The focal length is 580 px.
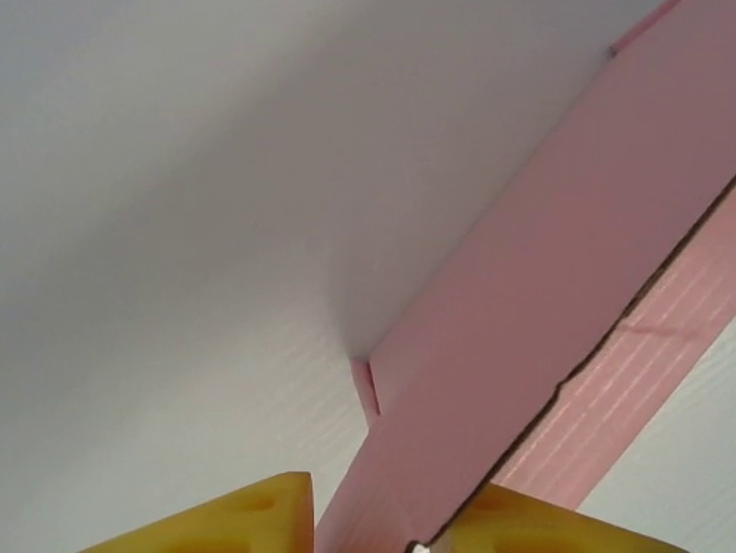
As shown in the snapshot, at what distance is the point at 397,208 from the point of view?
0.21 meters

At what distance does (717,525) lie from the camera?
21.4cm

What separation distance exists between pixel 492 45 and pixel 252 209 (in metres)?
0.10

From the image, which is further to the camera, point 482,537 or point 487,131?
point 487,131

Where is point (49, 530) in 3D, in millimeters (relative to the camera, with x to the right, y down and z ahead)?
(-113, 90, 203)

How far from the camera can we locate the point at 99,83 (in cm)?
20.4

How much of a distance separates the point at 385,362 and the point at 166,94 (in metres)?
0.12

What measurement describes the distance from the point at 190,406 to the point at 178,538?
141mm

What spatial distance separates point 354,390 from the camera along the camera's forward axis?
20.7 cm

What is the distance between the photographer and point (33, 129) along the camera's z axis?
20.3cm

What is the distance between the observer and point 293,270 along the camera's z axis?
0.677 ft

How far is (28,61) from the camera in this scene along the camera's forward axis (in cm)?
20.3

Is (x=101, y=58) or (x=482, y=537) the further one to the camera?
(x=101, y=58)

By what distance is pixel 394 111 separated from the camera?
208 millimetres

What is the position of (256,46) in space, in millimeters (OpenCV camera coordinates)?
(-39, -81, 206)

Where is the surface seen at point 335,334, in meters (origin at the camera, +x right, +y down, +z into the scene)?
(-0.012, 0.021, 0.207)

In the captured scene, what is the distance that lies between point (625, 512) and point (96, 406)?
0.20 m

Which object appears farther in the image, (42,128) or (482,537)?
(42,128)

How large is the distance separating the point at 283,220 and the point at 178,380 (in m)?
0.07

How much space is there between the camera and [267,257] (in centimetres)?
20.6

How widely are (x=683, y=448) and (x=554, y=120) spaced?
0.13 meters
